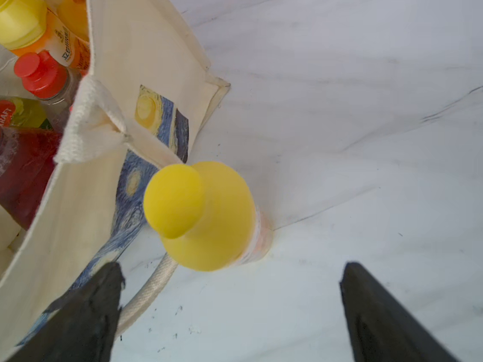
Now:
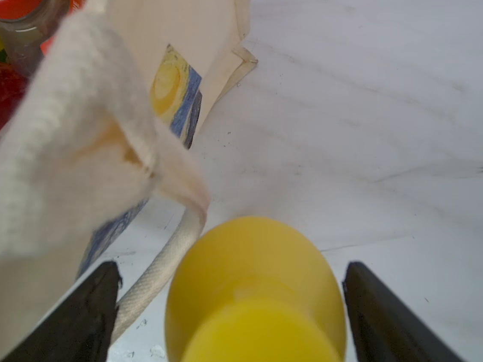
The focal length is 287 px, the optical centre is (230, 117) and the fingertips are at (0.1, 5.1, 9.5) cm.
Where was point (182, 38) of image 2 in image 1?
[152, 81]
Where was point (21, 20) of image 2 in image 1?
[55, 96]
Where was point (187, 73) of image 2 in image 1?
[160, 100]
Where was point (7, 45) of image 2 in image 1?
[48, 115]
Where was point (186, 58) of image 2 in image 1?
[156, 91]
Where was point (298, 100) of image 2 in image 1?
[268, 105]
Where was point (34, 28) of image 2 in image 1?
[63, 100]
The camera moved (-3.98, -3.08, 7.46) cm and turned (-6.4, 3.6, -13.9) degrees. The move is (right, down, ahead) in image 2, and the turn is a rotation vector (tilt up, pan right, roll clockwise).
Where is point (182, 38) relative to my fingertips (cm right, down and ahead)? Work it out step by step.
Same point in image 1: (152, 81)
Lens distortion: small
Without the rotation = (152, 81) rotated by (6.4, -3.6, 13.9) degrees = (146, 26)
Parallax in x = 146 - 182 = -36 px
Pixels from centre = 146 - 230 = -84 px
Depth = (focal length * move right - pixels from centre * move ahead) / parallax = (287 * (-3.98) - (-84) * 7.46) / (-36) = (-1142.26 - (-626.64)) / (-36) = -515.62 / (-36) = 14.3 cm
Right of the camera: about -2.3 cm
Down from the camera: about -3.6 cm
From the fingertips = (right, down, depth) - fingertips = (-2.3, -3.6, 14.3) - (0.1, 5.1, 9.5) = (-2.4, -8.7, 4.8) cm
Would closing now pinch that exact spot? no
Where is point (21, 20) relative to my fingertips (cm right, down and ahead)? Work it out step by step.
Same point in image 1: (55, 96)
Lens distortion: small
Without the rotation = (55, 96) rotated by (6.4, -3.6, 13.9) degrees = (40, 15)
Parallax in x = 40 - 21 = 19 px
Pixels from centre = 40 - 230 = -190 px
Depth = (focal length * move right - pixels from centre * move ahead) / parallax = (287 * (-3.98) - (-190) * 7.46) / 19 = (-1142.26 - (-1417.4)) / 19 = 275.14 / 19 = 14.5 cm
Right of the camera: about -10.6 cm
Down from the camera: about -4.5 cm
From the fingertips = (right, down, depth) - fingertips = (-10.6, -4.5, 14.5) - (0.1, 5.1, 9.5) = (-10.7, -9.6, 5.0) cm
Would closing now pinch that exact spot? no
